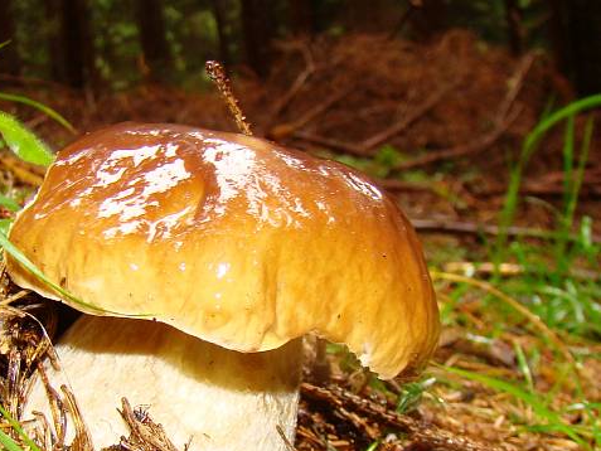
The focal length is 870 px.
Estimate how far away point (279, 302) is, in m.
0.228
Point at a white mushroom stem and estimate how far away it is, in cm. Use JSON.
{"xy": [183, 401], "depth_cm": 25.7}
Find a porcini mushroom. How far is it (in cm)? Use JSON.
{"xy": [218, 290], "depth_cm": 22.2}
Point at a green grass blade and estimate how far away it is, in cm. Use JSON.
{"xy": [23, 439], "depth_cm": 23.0}
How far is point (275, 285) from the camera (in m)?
0.227
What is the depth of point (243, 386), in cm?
26.3
